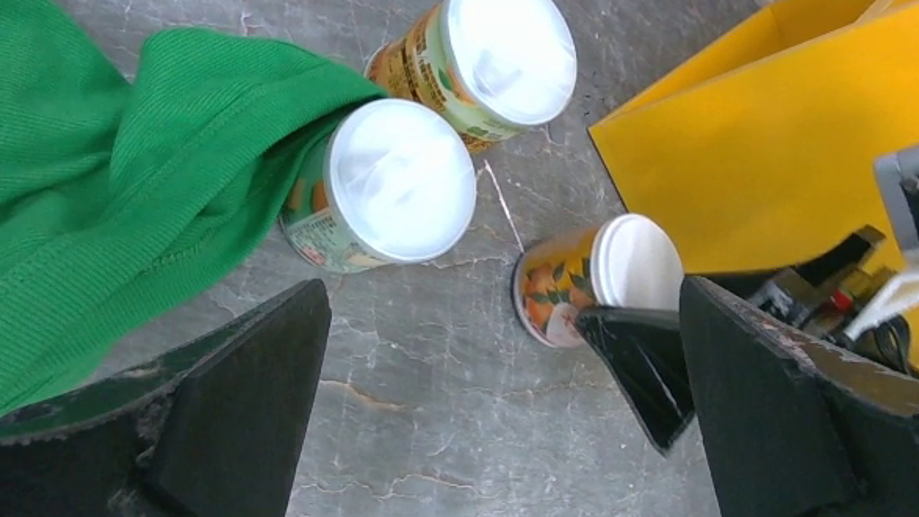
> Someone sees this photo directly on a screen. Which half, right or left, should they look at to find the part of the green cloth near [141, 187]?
left
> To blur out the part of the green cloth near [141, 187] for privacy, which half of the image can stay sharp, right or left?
right
